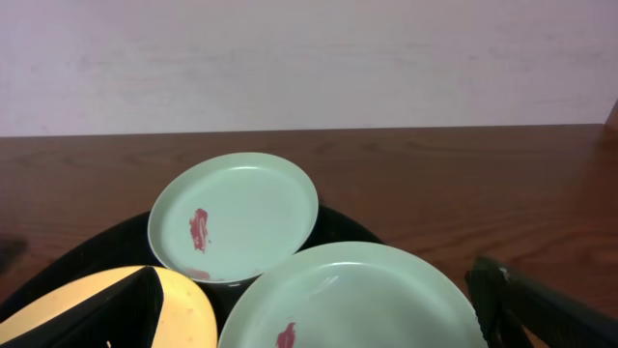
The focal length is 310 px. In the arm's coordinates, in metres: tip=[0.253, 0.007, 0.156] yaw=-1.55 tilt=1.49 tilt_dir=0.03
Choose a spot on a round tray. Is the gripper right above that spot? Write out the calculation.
Round tray: pixel (58, 266)
Going straight down, the gripper lands: below the image
Error right in the image ~ -0.251 m
Error up in the image ~ 0.153 m
Image right, in the arm's axes = (cos(yaw), sin(yaw)) = (cos(-1.55), sin(-1.55)) = (0.021, -1.000)
Image up, in the arm's axes = (-sin(yaw), cos(yaw)) = (1.000, 0.021)
Move = error right * image right + error up * image up = -0.251 * (0.021, -1.000) + 0.153 * (1.000, 0.021) = (0.148, 0.254) m
Target = tip + move = (0.253, 0.007) + (0.148, 0.254) = (0.401, 0.261) m
Distance to move = sqrt(0.148**2 + 0.254**2) = 0.294 m
Lined up (within 0.02 m)? 0.294 >= 0.02, so no
